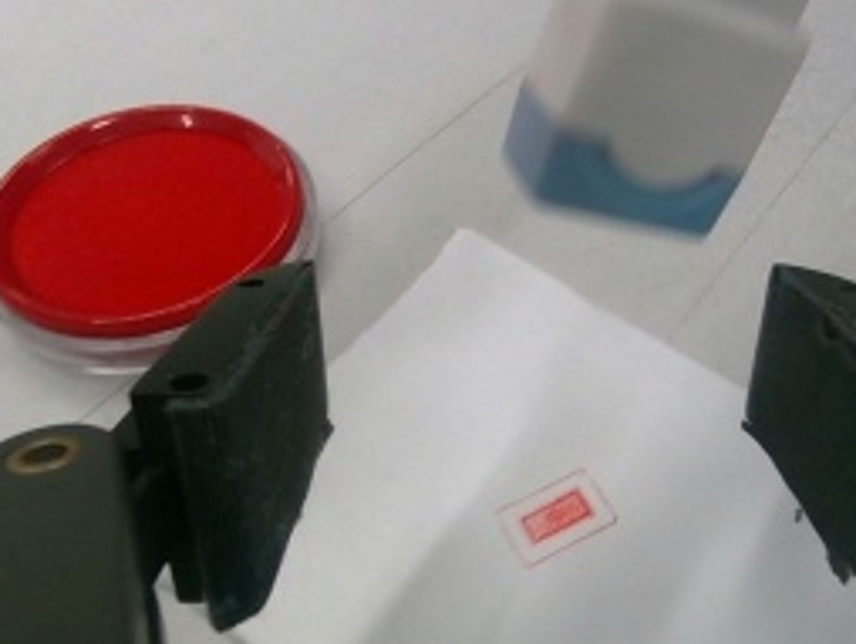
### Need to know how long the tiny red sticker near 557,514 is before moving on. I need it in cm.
2.1

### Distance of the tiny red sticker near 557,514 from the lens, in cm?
14.9

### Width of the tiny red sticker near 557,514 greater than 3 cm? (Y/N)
N

